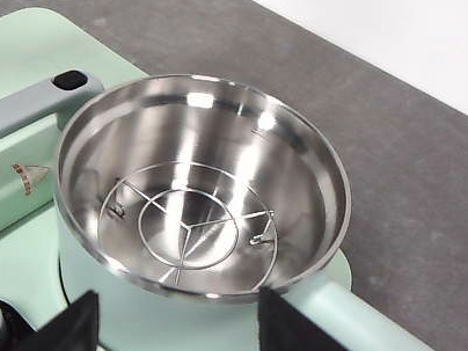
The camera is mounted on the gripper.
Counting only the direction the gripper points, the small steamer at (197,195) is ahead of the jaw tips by 21 cm.
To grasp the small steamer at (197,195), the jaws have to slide right.
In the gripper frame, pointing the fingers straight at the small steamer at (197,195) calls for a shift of 1 cm right and 6 cm down.
